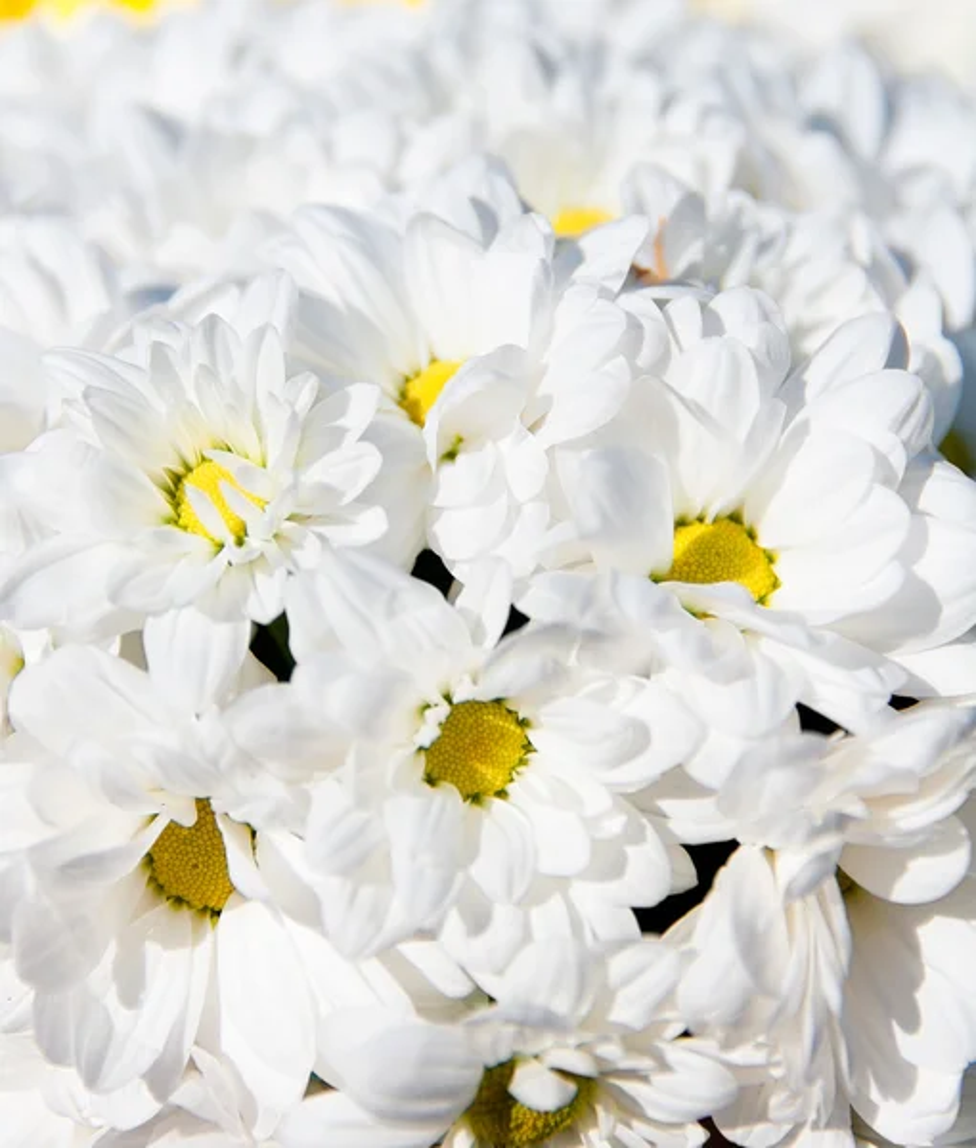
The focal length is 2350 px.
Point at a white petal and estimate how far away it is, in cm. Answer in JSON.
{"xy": [263, 1005], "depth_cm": 31.2}
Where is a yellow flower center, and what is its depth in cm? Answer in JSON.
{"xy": [722, 557], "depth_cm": 32.2}
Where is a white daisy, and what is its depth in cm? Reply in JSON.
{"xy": [462, 772], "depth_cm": 30.8}
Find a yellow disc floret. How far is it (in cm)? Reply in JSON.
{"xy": [192, 863], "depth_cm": 32.1}
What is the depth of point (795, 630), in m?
0.300
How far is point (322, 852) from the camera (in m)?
0.291
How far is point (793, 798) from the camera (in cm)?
29.9
